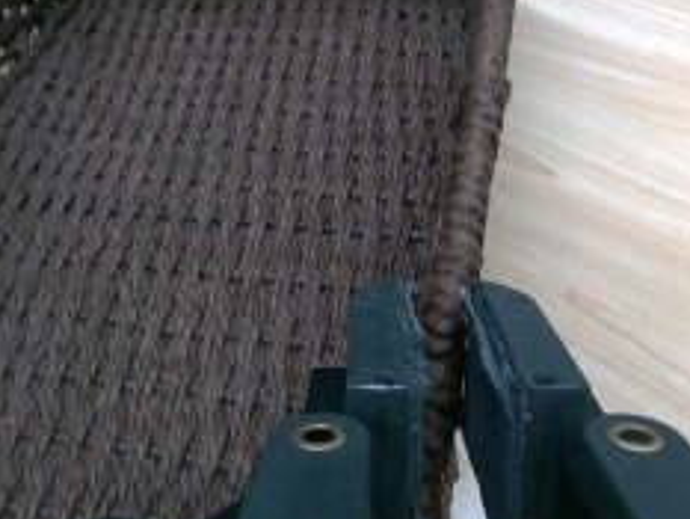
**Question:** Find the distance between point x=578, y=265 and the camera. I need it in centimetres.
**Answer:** 25.4cm

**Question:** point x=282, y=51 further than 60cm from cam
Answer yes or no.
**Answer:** no

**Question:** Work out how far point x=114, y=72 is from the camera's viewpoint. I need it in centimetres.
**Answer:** 32.3cm

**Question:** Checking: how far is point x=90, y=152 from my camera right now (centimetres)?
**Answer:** 29.2cm

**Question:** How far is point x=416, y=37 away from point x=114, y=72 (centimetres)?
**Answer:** 14.8cm

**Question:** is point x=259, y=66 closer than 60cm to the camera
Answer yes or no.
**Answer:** yes

